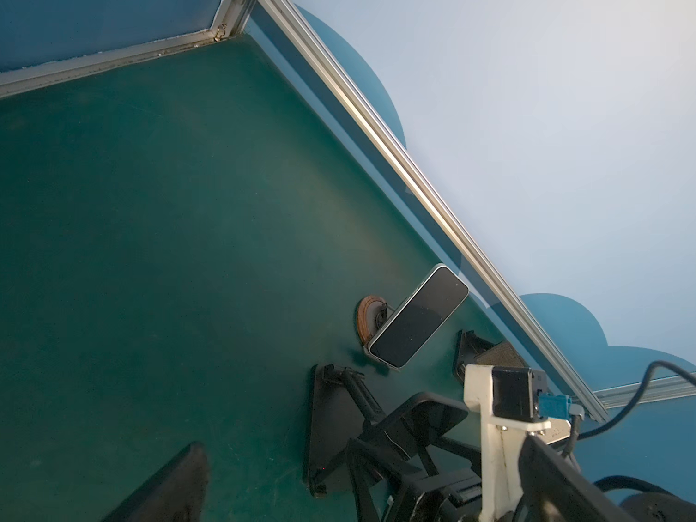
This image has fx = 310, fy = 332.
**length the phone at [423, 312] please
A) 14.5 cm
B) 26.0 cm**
A

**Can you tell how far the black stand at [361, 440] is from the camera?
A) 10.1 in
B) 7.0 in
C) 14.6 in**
A

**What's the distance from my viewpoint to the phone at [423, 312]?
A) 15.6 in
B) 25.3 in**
A

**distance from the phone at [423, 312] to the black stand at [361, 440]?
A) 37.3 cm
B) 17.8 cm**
B

